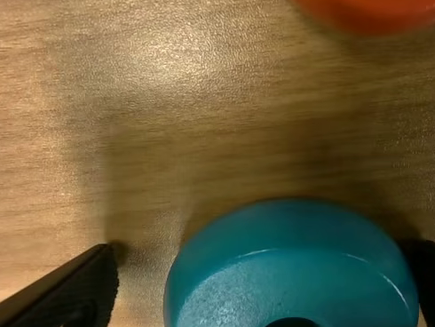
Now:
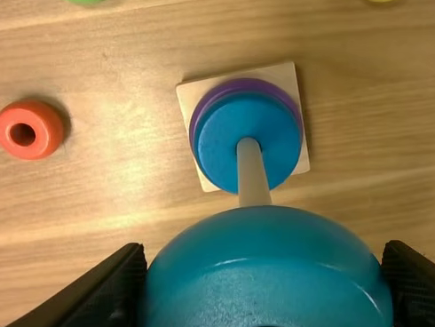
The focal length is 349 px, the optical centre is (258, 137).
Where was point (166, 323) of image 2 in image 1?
moved
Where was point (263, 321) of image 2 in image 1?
moved
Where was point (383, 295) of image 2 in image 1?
on the gripper
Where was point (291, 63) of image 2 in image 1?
out of view
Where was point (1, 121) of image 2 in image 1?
out of view
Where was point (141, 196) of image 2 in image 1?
out of view
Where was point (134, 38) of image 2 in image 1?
out of view
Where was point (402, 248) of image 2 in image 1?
on the gripper
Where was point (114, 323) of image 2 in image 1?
on the gripper
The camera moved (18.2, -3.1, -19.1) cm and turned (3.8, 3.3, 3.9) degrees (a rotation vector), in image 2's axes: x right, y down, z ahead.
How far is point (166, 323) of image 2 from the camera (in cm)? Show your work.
Match in image 1: it moved, so can't triangulate
Depth ≈ 7.7 cm
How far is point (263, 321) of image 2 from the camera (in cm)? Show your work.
Match in image 1: it moved, so can't triangulate
Depth ≈ 7.7 cm
